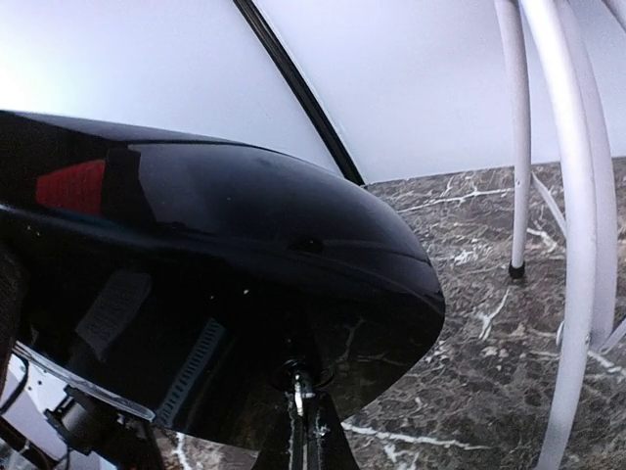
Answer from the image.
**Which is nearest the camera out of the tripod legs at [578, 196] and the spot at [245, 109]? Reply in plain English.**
Comparing the tripod legs at [578, 196] with the spot at [245, 109], the nearer to the camera is the tripod legs at [578, 196].

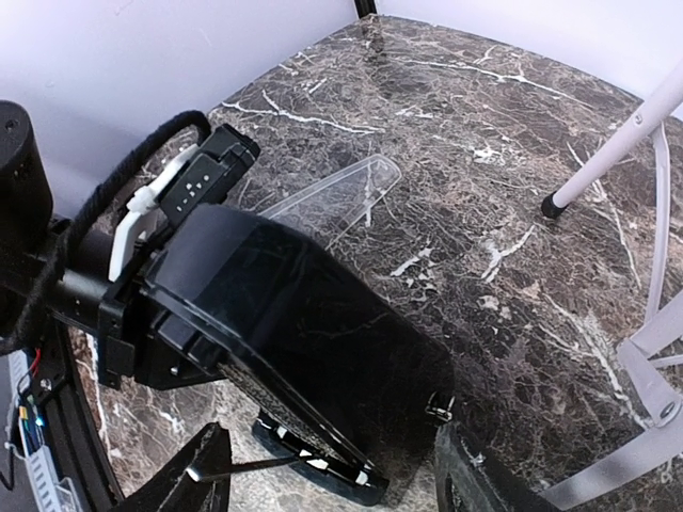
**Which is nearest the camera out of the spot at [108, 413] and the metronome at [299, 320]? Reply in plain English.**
Comparing the spot at [108, 413] with the metronome at [299, 320], the nearer to the camera is the metronome at [299, 320].

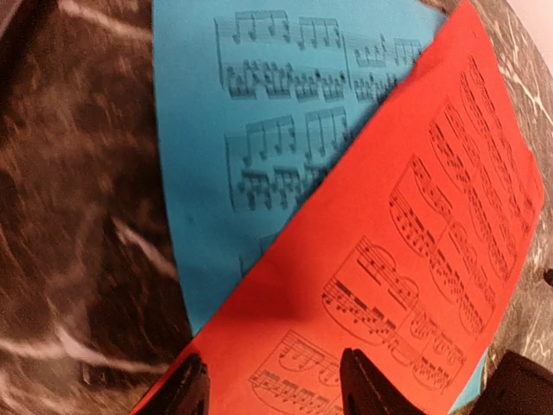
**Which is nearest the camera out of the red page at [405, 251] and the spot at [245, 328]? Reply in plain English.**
Comparing the red page at [405, 251] with the spot at [245, 328], the nearer to the camera is the spot at [245, 328].

